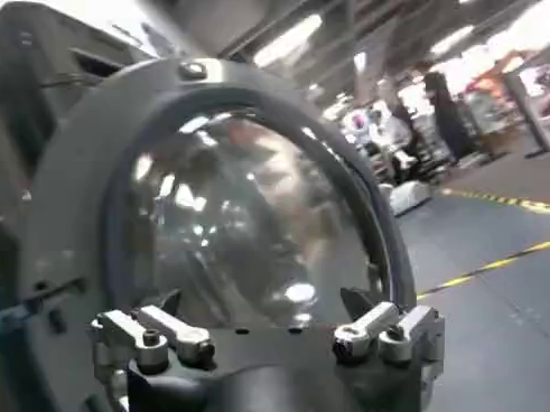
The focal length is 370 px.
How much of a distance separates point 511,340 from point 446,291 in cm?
54.5

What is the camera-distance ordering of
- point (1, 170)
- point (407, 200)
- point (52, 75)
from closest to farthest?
point (1, 170)
point (52, 75)
point (407, 200)

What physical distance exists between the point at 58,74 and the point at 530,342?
1190 mm

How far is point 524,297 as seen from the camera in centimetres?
120.7

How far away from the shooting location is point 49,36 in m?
0.527

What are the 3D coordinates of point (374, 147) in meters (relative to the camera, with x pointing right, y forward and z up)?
(1.173, 4.507, 0.698)

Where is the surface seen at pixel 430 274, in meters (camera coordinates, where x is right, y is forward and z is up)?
(0.766, 1.886, -0.342)

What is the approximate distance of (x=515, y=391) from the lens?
0.831m

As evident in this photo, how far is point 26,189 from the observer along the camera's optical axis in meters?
0.403

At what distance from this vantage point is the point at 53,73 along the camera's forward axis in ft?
1.665

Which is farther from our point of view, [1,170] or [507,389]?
[507,389]

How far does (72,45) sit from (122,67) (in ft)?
0.376

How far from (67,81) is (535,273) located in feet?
4.916

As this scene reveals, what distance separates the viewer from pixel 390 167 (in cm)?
469.7

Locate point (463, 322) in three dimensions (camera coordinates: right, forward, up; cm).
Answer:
(61.0, 124.3, -38.2)

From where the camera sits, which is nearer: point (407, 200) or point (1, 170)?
point (1, 170)

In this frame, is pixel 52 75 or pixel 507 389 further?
pixel 507 389

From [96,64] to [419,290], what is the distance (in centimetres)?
160.6

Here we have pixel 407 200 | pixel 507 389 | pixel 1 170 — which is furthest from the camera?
pixel 407 200

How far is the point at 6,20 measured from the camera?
1.650ft

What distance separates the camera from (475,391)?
0.892 meters

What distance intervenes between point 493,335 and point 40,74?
4.082 ft

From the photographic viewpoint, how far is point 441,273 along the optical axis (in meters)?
1.802
